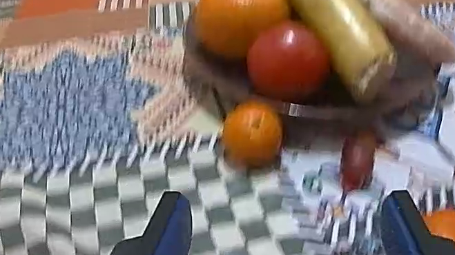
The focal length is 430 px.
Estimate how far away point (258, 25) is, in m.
0.27
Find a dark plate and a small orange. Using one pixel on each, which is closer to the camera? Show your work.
Dark plate: at (415, 82), depth: about 28.8 cm
Small orange: at (250, 129), depth: about 23.2 cm
Comparison: 23.2 < 28.8
Closer: small orange
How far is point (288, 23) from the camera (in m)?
0.26
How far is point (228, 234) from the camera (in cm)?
20.7
